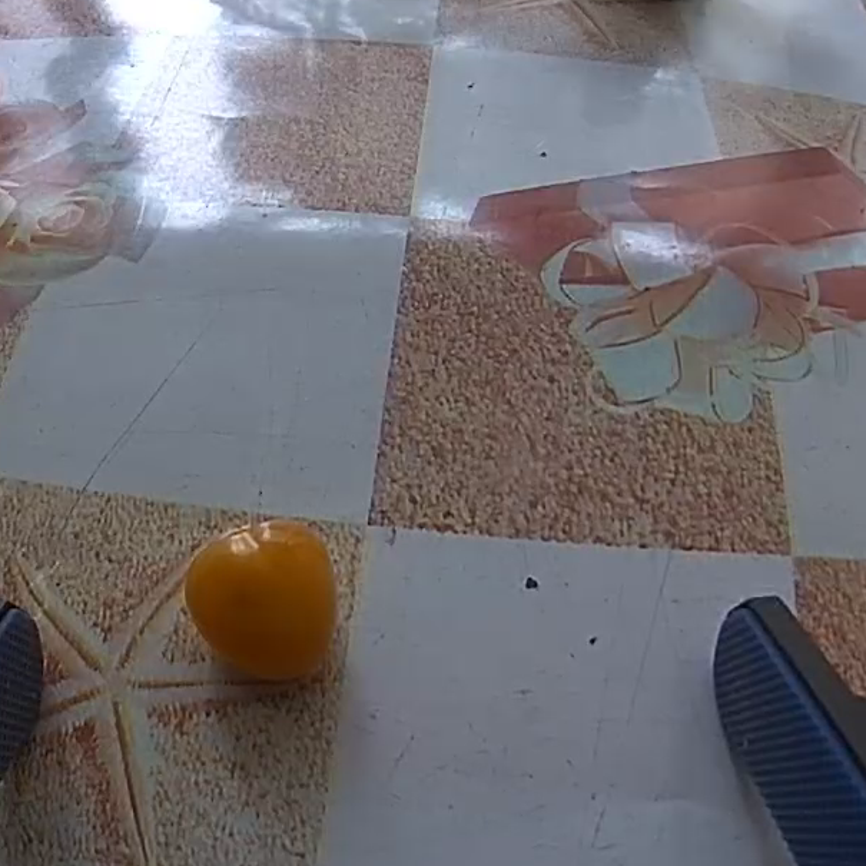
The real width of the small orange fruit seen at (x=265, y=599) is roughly 0.8 inches.
